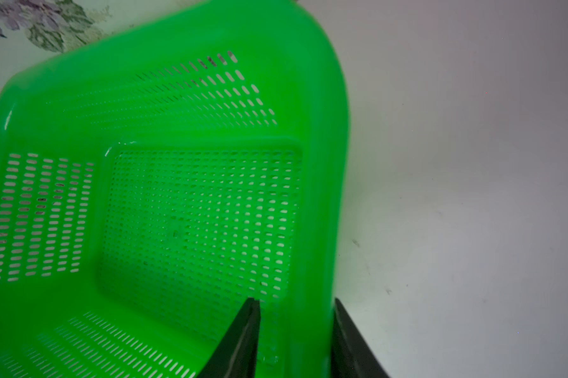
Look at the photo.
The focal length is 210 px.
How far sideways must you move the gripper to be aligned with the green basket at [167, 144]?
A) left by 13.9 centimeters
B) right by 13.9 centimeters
A) left by 13.9 centimeters

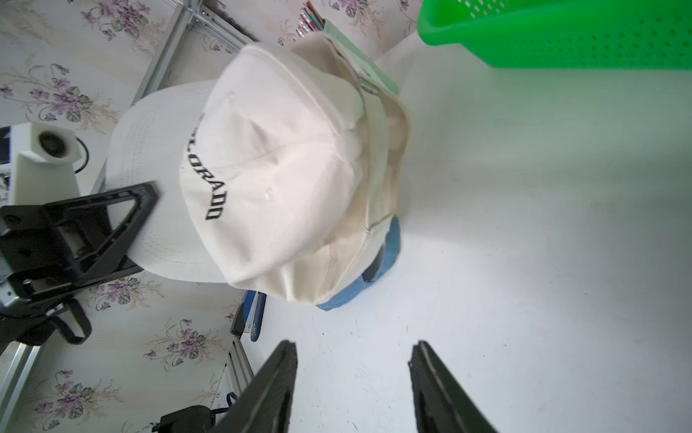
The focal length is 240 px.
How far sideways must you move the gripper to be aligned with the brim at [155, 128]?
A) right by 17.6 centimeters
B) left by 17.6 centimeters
B) left by 17.6 centimeters

